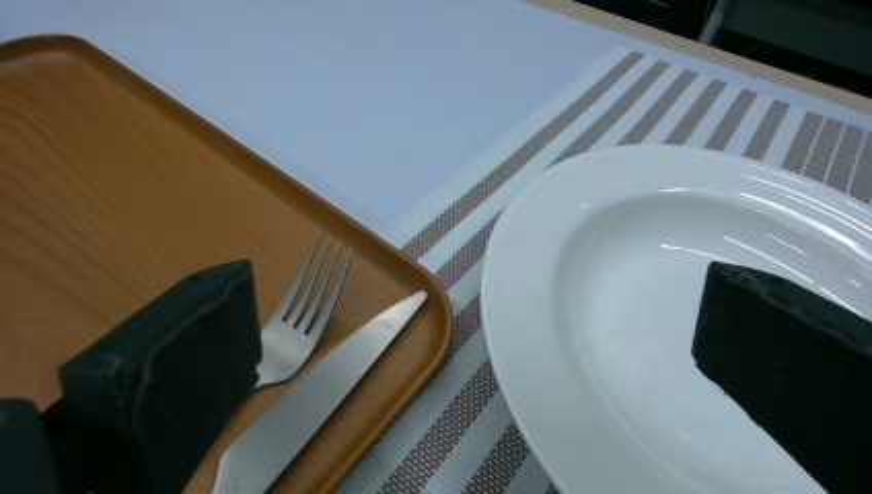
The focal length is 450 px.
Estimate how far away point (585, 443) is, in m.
0.138
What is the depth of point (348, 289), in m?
0.201
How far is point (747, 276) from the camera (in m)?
0.081
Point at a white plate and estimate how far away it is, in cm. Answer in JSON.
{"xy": [613, 231], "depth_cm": 21.4}
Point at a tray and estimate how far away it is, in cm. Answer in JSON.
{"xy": [140, 200], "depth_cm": 23.1}
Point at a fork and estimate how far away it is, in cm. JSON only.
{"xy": [293, 332], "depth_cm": 18.2}
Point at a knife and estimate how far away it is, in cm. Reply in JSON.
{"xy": [262, 451], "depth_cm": 15.2}
